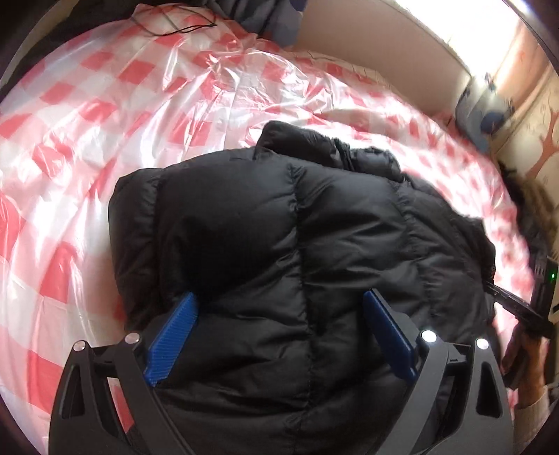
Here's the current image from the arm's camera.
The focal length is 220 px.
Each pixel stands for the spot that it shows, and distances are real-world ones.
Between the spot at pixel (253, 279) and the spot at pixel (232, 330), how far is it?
Roughly 33 mm.
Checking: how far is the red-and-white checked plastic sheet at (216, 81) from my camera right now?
Roughly 297 mm.
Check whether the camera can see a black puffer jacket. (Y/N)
Y.
